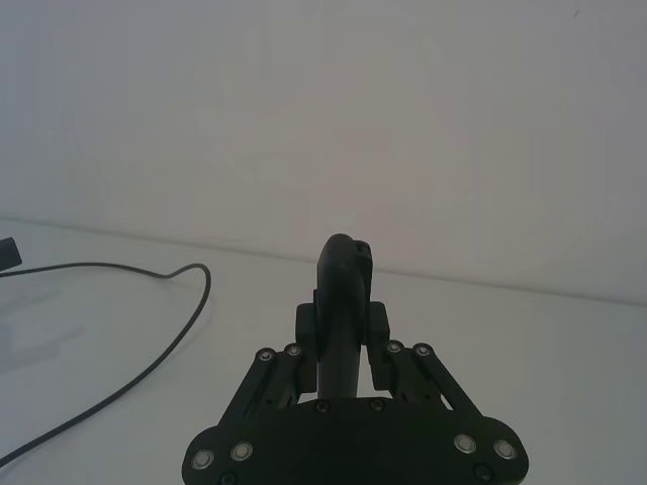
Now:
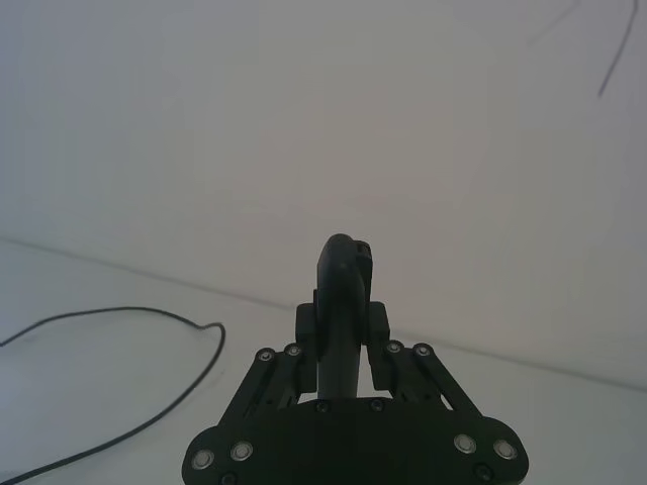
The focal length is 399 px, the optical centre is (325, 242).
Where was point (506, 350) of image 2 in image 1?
[492, 278]
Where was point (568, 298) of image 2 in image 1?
[555, 217]
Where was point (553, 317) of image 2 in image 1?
[539, 239]
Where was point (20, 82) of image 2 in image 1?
out of view
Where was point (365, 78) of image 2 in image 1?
out of view
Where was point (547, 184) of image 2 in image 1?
[535, 91]
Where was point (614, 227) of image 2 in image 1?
[603, 135]
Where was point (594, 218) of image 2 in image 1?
[584, 127]
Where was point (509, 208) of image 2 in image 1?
[494, 122]
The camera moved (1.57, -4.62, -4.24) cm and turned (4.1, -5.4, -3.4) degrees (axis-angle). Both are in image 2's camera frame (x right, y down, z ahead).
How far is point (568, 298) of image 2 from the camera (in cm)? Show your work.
In image 1: (555, 217)
Lens distortion: small
Without the rotation = (555, 217) rotated by (-4.1, 5.4, 3.4) degrees = (608, 261)
Shift in x = 608 - 568 = 40 px
Pixels from centre = 608 - 325 = 283 px
Depth = (focal length × move right - pixels from centre × move ahead) / shift = (399 × 1.57 - 283 × (-4.24)) / 40 = (626.43 - (-1199.92)) / 40 = 1826.35 / 40 = 45.7 cm
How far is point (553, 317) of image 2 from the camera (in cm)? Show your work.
In image 1: (539, 239)
Lens distortion: small
Without the rotation = (539, 239) rotated by (-4.1, 5.4, 3.4) degrees = (590, 283)
Shift in x = 590 - 553 = 37 px
Pixels from centre = 590 - 325 = 265 px
Depth = (focal length × move right - pixels from centre × move ahead) / shift = (399 × 1.57 - 265 × (-4.24)) / 37 = (626.43 - (-1123.6)) / 37 = 1750.03 / 37 = 47.3 cm
